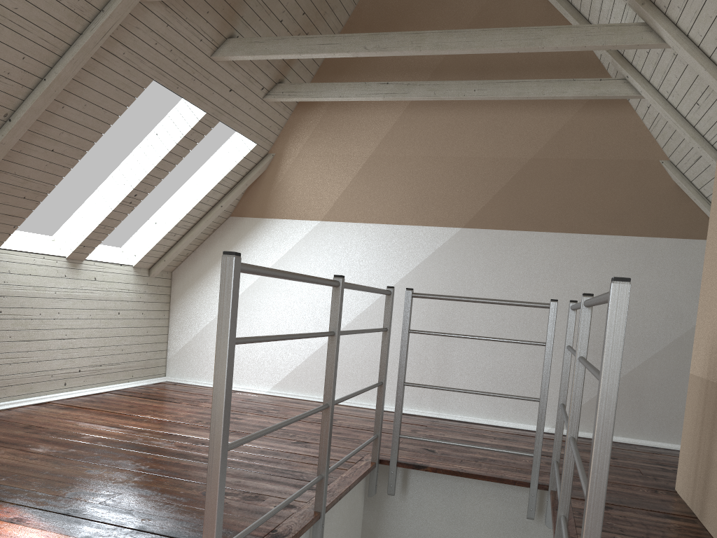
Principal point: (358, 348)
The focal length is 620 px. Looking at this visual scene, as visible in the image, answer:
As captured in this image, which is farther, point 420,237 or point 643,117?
point 420,237

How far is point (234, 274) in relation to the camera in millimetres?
1352

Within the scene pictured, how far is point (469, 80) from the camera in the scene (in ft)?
10.7

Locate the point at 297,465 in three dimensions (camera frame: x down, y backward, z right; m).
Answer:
(0.52, -2.73, -0.27)

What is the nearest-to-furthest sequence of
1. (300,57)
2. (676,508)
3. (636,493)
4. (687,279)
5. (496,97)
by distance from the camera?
(676,508), (636,493), (300,57), (496,97), (687,279)

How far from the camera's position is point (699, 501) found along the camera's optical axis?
245 cm

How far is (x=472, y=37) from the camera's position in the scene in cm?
268

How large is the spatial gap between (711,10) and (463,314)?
2290 millimetres

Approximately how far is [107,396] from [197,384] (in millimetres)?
826

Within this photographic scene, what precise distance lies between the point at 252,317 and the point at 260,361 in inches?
13.2

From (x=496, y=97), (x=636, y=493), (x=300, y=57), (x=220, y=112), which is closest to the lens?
(x=636, y=493)

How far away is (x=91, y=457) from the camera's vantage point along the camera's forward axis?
8.41 ft

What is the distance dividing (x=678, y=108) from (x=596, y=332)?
1445mm

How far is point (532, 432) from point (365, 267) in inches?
62.7

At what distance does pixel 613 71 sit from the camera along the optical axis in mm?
3239

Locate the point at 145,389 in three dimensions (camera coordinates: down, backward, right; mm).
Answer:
(286, -4318, -1495)

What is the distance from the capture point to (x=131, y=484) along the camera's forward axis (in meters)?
2.27

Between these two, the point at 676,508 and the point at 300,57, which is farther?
the point at 300,57

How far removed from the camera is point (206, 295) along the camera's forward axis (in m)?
4.69

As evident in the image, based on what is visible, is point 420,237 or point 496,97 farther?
point 420,237

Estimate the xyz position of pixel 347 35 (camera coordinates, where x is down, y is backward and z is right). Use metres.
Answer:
(-1.44, -2.83, -0.05)

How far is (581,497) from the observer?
259 centimetres

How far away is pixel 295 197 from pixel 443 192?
1.06m
